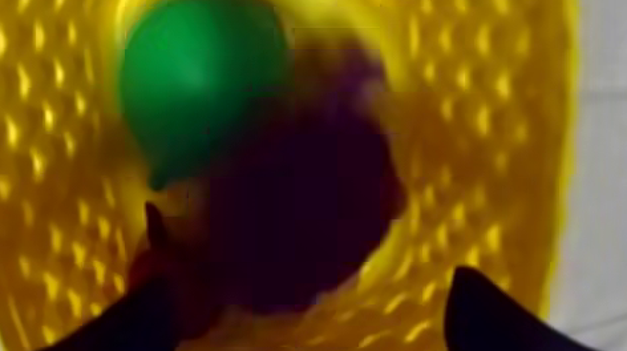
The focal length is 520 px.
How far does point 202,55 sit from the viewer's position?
0.160 m

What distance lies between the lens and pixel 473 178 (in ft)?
0.650

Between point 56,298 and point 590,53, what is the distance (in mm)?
272

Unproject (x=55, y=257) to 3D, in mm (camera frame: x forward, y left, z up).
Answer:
(163, 90, -28)

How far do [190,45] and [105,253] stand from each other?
9.2cm

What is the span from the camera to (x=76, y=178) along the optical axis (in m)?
0.177

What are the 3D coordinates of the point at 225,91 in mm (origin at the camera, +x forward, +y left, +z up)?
(164, 29, 27)

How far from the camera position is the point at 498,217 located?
0.189 m

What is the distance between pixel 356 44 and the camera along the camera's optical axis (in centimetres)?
21.2

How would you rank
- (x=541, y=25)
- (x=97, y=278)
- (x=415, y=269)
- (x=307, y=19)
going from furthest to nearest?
1. (x=415, y=269)
2. (x=307, y=19)
3. (x=97, y=278)
4. (x=541, y=25)

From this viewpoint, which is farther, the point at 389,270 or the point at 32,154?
the point at 389,270

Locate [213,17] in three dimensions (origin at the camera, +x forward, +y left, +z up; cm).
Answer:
(16.1, 3.3, 5.1)

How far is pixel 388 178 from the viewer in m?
0.234

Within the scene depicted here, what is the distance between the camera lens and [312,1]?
20.6cm

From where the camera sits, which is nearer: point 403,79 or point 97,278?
point 97,278

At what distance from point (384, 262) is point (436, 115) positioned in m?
0.079

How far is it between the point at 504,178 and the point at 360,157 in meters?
0.069

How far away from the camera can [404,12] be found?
198 millimetres

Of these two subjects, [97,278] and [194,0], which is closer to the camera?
[194,0]

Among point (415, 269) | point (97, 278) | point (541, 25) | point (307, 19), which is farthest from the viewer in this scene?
point (415, 269)

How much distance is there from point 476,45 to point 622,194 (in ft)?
0.552

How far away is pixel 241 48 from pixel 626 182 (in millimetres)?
241

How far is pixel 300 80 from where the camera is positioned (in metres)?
0.216
